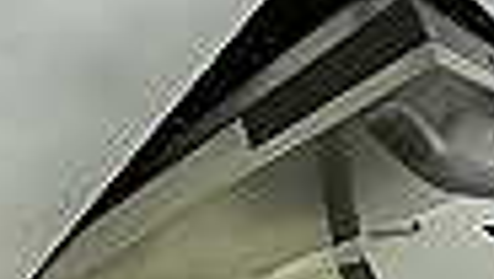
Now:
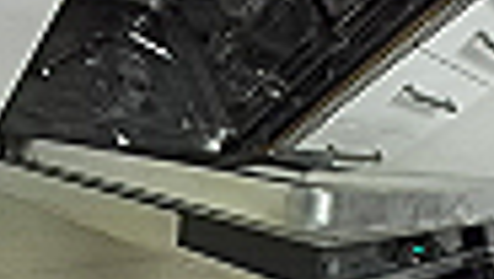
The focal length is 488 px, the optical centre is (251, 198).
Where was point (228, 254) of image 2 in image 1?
moved
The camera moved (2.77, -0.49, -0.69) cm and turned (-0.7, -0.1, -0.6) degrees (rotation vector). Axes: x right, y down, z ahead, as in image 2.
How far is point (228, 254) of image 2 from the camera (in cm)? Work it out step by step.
Match in image 1: it moved, so can't triangulate
Depth ≈ 42.9 cm
